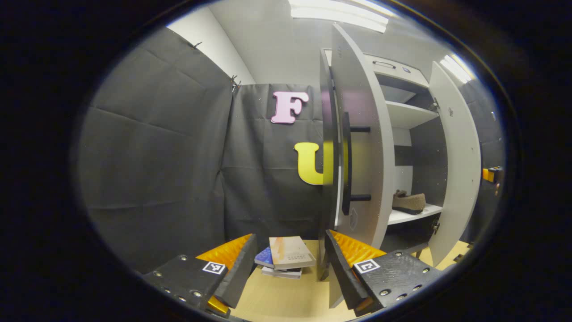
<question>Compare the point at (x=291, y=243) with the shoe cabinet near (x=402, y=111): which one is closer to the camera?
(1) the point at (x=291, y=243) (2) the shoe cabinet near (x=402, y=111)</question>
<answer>(2) the shoe cabinet near (x=402, y=111)</answer>
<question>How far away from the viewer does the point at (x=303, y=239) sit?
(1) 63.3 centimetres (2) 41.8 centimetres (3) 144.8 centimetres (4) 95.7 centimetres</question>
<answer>(4) 95.7 centimetres</answer>
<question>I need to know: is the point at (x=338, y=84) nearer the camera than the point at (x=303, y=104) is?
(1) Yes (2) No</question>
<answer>(1) Yes</answer>
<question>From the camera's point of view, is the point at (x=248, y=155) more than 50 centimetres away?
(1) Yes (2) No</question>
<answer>(1) Yes</answer>
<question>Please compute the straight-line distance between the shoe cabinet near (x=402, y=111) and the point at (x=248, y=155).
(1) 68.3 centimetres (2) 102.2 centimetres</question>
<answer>(2) 102.2 centimetres</answer>
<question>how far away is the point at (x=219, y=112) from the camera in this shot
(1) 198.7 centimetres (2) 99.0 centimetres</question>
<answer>(2) 99.0 centimetres</answer>
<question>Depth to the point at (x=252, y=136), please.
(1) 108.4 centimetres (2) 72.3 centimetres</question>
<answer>(1) 108.4 centimetres</answer>
